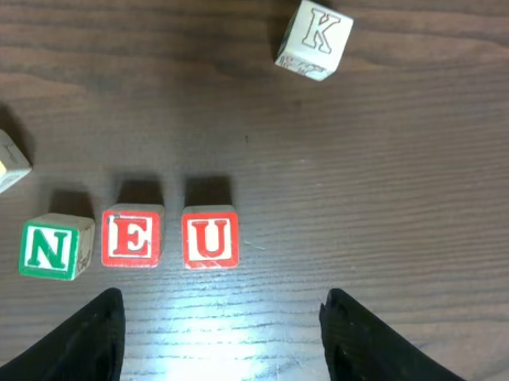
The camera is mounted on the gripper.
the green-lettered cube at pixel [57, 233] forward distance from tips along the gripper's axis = 3 inches.
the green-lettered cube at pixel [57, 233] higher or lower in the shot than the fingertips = Higher.
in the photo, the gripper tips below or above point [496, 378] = Above.
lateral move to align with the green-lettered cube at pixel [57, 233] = Left by 3 inches.
